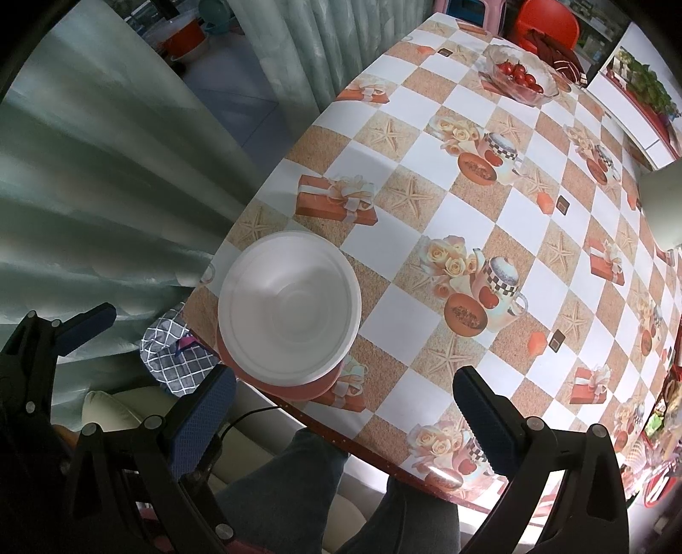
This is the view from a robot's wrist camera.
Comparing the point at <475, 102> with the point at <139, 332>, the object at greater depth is the point at <139, 332>.
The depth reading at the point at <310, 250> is 8.9 inches.
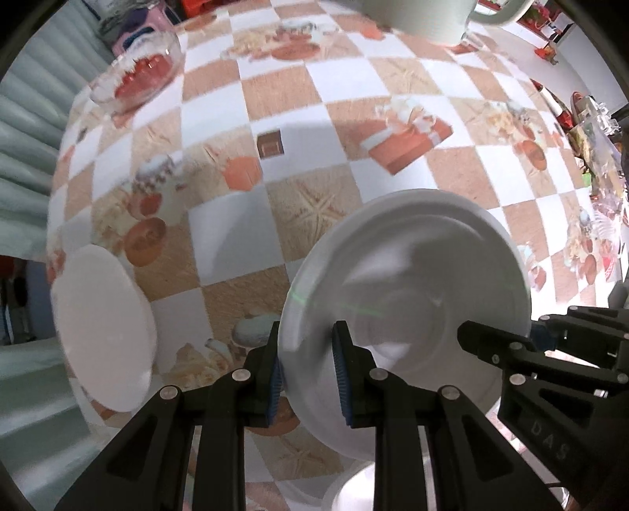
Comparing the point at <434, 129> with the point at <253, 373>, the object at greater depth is the point at <434, 129>.
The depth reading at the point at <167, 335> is 6.4 inches.
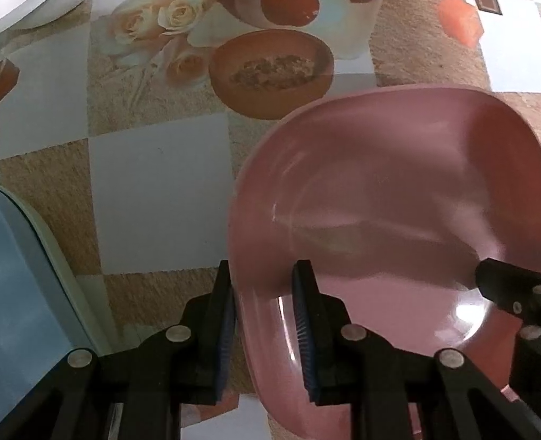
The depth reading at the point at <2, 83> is 5.0 inches.
